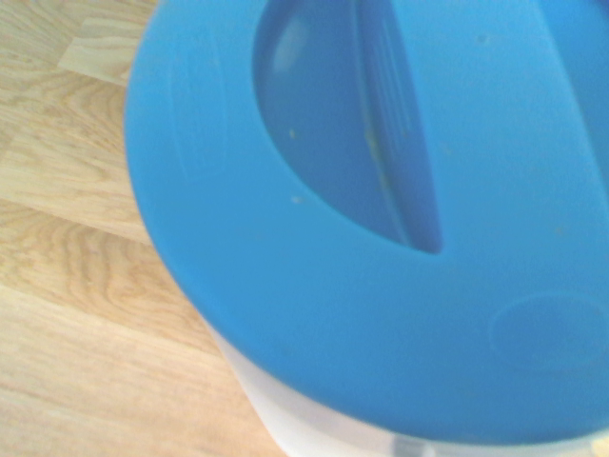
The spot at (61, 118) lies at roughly 39.9 cm from the camera.
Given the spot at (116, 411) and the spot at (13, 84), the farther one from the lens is the spot at (13, 84).
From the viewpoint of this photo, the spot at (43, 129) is 39.5 cm away.
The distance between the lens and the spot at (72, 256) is 35.8 cm.
